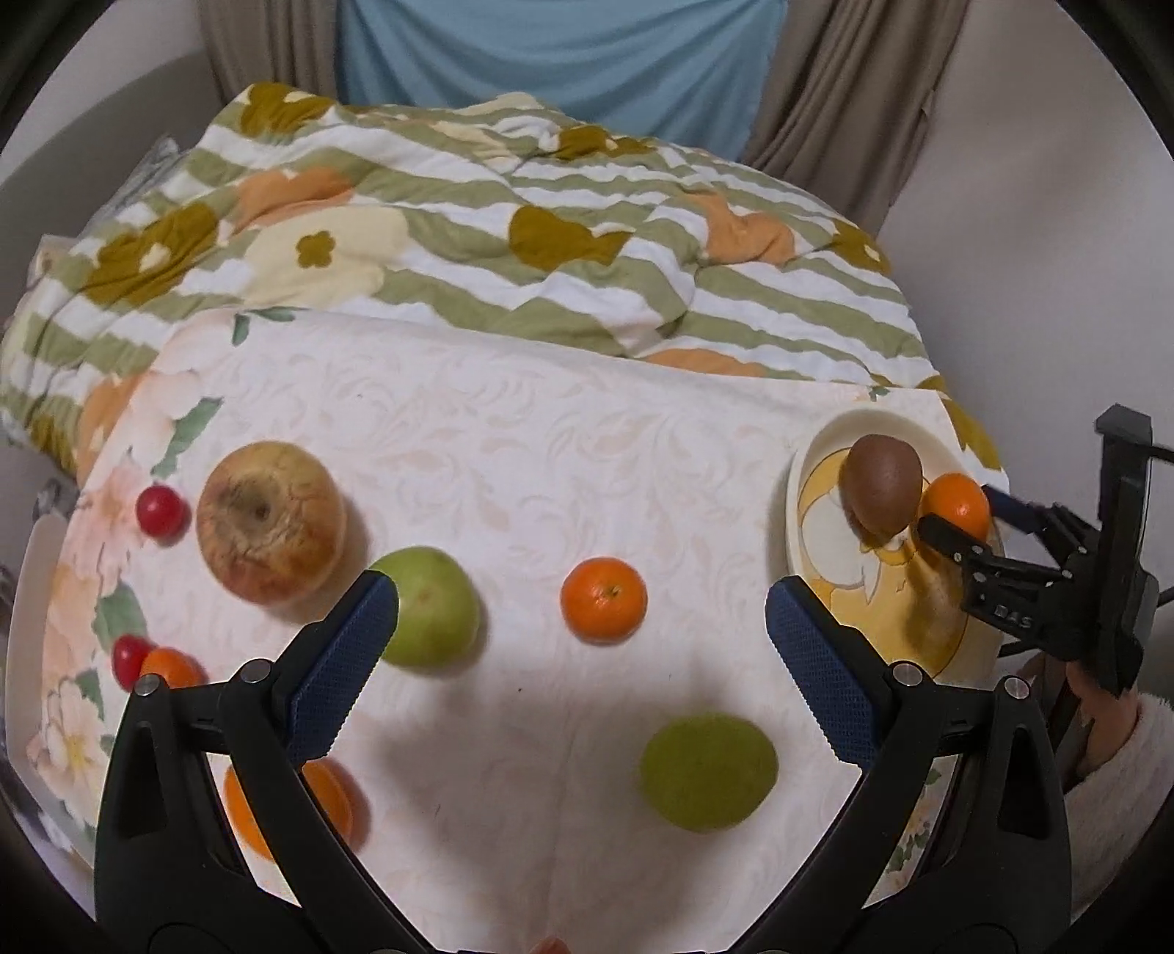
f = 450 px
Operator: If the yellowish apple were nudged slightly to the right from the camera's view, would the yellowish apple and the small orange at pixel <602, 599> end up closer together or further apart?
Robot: closer together
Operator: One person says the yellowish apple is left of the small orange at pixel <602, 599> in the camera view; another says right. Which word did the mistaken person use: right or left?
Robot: right
